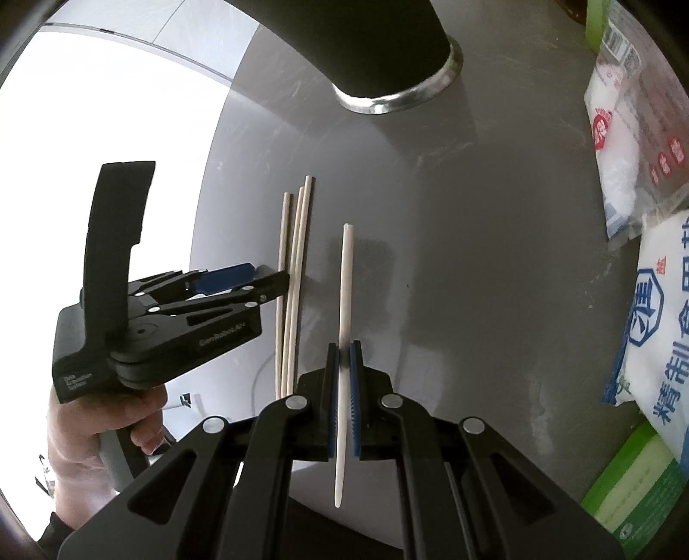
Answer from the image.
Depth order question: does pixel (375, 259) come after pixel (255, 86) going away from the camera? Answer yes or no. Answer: no
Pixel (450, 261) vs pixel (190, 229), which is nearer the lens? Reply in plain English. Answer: Closer: pixel (450, 261)
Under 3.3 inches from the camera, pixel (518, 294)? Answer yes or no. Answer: no
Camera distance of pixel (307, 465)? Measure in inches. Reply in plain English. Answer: Around 6.8 inches.
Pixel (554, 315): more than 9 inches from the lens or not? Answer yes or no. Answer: no
